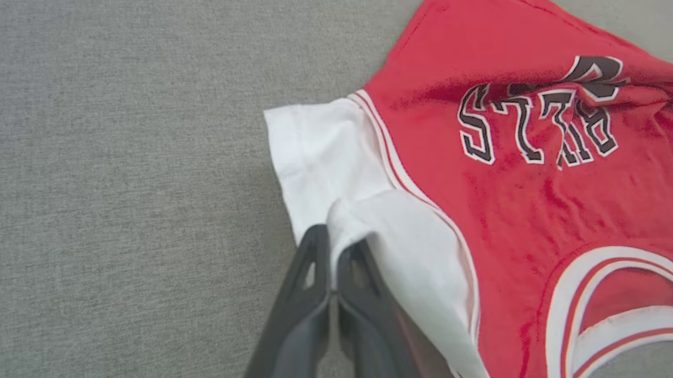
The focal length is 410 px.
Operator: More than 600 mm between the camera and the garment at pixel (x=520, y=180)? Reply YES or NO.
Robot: NO
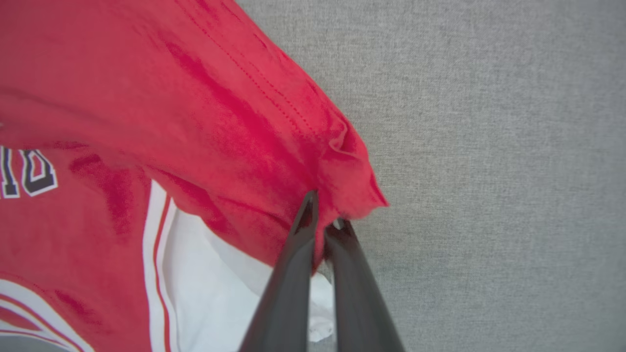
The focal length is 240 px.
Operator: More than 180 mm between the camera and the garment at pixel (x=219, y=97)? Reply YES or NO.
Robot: NO
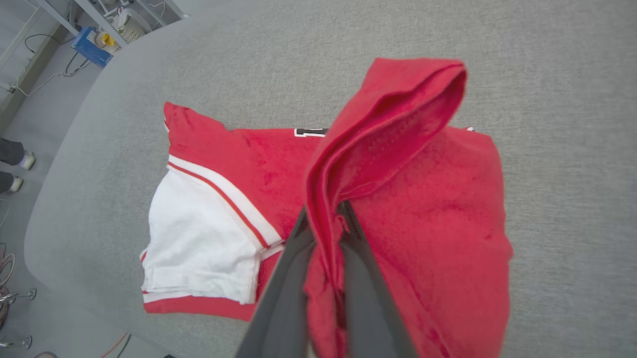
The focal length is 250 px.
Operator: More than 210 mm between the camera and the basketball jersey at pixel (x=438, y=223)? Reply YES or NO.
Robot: NO
